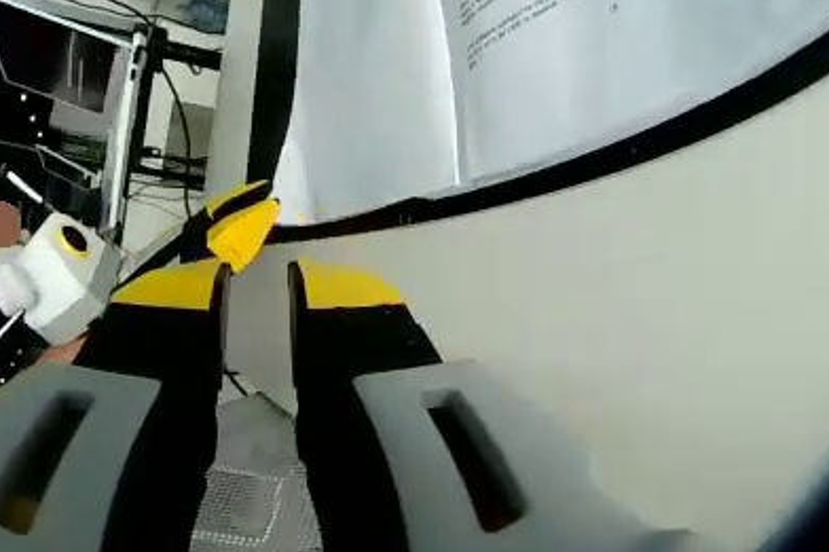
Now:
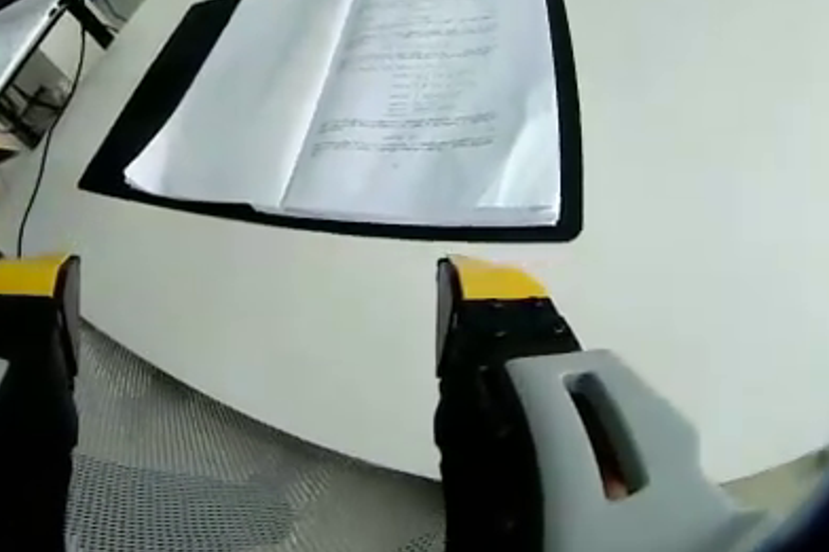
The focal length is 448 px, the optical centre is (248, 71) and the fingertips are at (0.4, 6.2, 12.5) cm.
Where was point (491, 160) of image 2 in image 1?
out of view
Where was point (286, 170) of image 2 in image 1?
[446, 113]
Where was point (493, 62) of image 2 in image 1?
out of view
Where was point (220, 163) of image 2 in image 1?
[363, 153]
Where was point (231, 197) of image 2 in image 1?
[393, 196]
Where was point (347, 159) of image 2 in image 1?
[530, 41]
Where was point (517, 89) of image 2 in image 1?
out of view
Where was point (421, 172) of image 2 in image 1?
out of view
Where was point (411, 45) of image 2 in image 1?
out of view
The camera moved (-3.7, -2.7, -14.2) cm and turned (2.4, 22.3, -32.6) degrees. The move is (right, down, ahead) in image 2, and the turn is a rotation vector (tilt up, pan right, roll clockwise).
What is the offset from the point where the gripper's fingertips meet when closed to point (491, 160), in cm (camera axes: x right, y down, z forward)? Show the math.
Match in image 1: out of view, so can't triangulate
Depth by eye ~ 23.3 cm
Right of the camera ~ 14.3 cm
Down from the camera ~ 5.3 cm
Offset = (right, down, depth) - fingertips = (14.3, 5.3, 23.3) - (0.4, 6.2, 12.5) = (13.9, -0.9, 10.8) cm
Would the fingertips close on that exact spot? no
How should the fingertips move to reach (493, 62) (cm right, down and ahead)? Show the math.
Match in image 1: out of view, so can't triangulate
Depth by eye ~ 28.5 cm
Right of the camera ~ 17.4 cm
Down from the camera ~ -0.6 cm
Offset = (right, down, depth) - fingertips = (17.4, -0.6, 28.5) - (0.4, 6.2, 12.5) = (17.0, -6.8, 16.0) cm
Would the fingertips close on that exact spot? no
